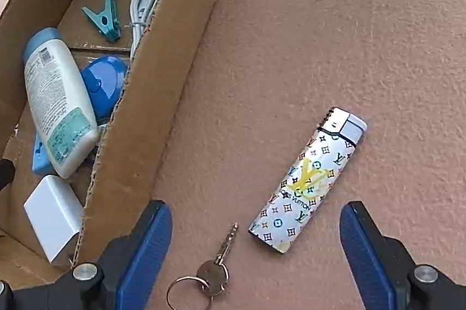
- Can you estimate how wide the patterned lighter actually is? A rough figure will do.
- 23 mm
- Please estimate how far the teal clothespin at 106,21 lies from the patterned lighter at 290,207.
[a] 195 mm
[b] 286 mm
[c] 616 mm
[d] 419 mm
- a
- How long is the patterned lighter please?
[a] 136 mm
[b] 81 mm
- b
